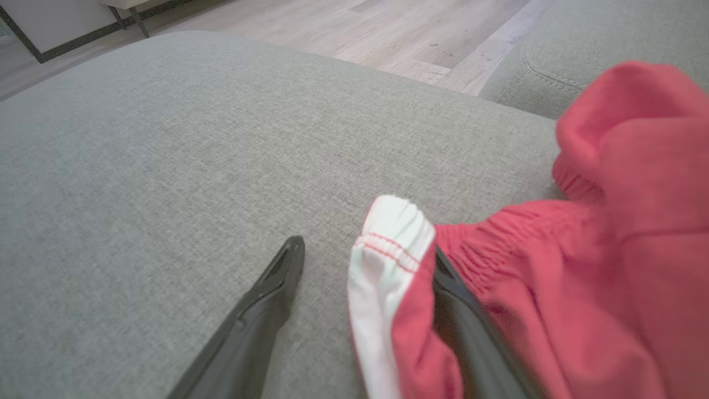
How far off is the spot at pixel (x=631, y=56) from whoever took this picture, in inches? Digits only.
=> 9.9
Quick sanity check: the spot at pixel (x=412, y=162) more than 4 inches out from the camera?
=> Yep
Report the point-to-point distance between the spot at pixel (x=385, y=18) and the spot at pixel (x=412, y=162). In inches, please. Digits only.
=> 57.5
Find the distance between the spot at pixel (x=337, y=46) and the camera. In inches, please. Digits only.
=> 43.8
Between the spot at pixel (x=337, y=46) and the spot at pixel (x=292, y=192), how far is it, in inches? Digits only.
=> 47.8
Is the distance from the camera to the spot at pixel (x=152, y=174) greater than the distance to the spot at pixel (x=488, y=64)?
=> Nope
